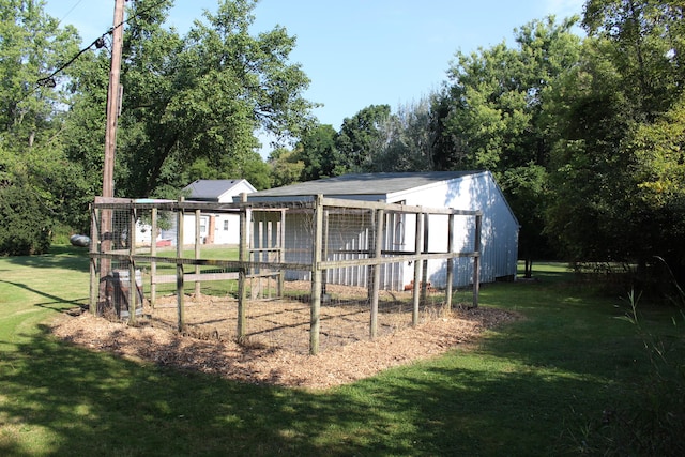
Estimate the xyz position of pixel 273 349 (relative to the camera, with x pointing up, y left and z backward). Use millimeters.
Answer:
(-1642, 937, -6965)

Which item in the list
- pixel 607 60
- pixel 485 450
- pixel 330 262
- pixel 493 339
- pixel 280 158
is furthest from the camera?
pixel 280 158

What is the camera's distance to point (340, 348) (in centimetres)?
716

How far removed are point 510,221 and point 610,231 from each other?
5962mm

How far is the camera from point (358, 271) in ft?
47.8

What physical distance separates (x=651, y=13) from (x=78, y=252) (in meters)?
31.0

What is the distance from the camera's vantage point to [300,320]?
31.2 ft

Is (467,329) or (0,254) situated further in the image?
(0,254)

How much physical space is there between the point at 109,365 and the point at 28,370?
87 centimetres

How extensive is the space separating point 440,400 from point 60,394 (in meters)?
3.88

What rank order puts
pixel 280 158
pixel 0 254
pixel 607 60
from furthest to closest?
pixel 280 158 > pixel 0 254 > pixel 607 60

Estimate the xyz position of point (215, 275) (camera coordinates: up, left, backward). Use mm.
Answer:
(-939, 2529, -10227)

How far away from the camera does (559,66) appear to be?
1283 inches

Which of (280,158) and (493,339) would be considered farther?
(280,158)

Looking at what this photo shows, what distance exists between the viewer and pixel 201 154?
1838 centimetres

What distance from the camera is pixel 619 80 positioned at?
1362 cm

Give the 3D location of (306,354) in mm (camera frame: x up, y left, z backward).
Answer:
(-1653, 469, -6711)

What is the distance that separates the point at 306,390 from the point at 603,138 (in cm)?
1237

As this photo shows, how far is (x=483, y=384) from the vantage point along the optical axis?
5805 millimetres

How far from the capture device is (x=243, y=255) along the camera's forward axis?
720 cm

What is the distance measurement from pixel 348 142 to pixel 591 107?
109 ft

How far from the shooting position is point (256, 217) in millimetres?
17312

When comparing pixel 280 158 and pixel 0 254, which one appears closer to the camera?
pixel 0 254
